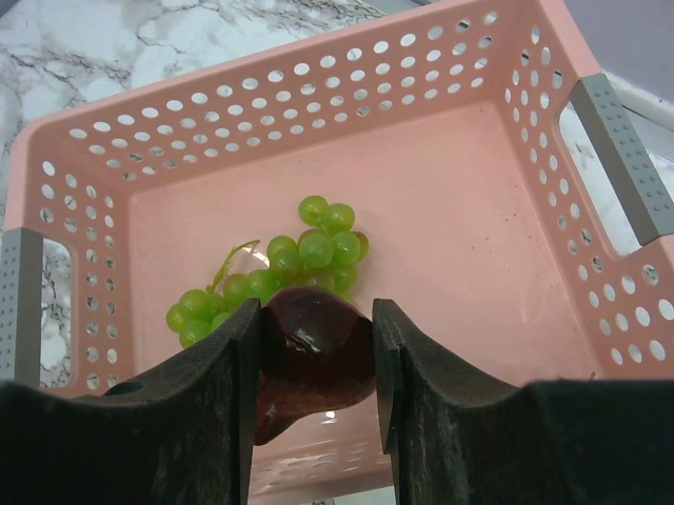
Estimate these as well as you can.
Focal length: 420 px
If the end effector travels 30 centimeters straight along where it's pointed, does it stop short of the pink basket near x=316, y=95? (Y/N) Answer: N
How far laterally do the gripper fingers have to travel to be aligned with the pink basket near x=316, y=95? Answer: left 0.4 centimeters
